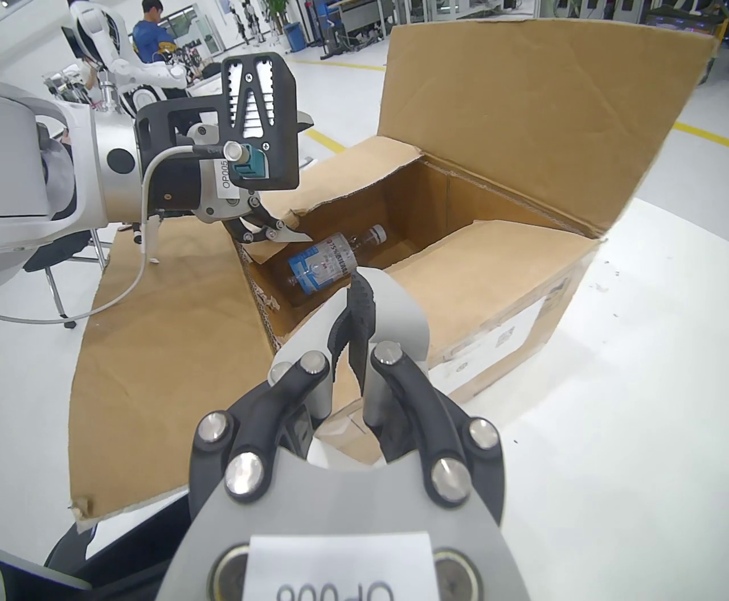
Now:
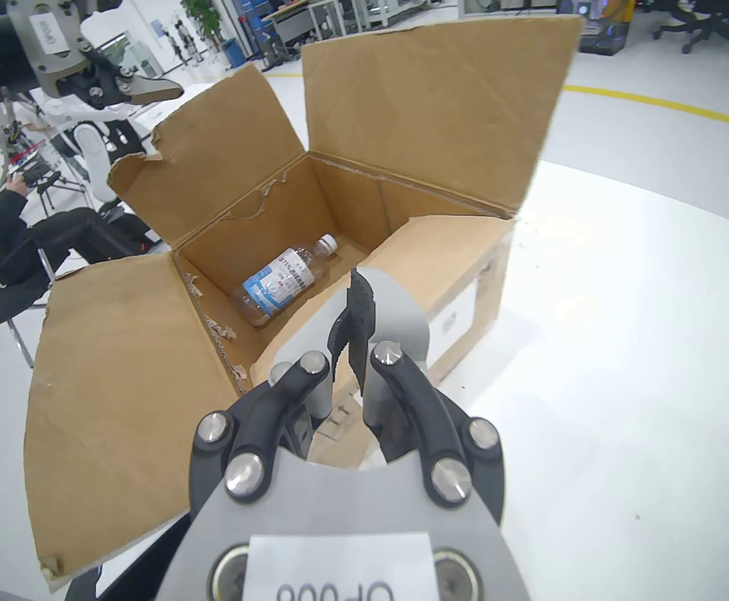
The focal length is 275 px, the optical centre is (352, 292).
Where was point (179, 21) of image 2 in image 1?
[246, 0]
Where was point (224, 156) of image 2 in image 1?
hidden
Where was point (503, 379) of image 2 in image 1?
[559, 417]
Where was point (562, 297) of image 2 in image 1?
[635, 336]
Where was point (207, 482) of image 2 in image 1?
on the gripper
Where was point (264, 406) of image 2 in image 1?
on the gripper
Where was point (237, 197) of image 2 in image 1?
hidden
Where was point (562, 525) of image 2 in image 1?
out of view
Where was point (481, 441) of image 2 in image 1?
on the gripper
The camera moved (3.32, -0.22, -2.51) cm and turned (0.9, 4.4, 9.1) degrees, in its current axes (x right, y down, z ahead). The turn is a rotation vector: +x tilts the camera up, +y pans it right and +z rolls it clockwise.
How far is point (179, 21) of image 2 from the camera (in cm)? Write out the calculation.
Match in image 1: (246, 0)
Lens distortion: too large to triangulate
Depth by eye ≈ 476.2 cm
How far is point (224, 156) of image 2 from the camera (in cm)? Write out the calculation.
Match in image 1: hidden, so can't triangulate
Depth by eye ≈ 34.3 cm
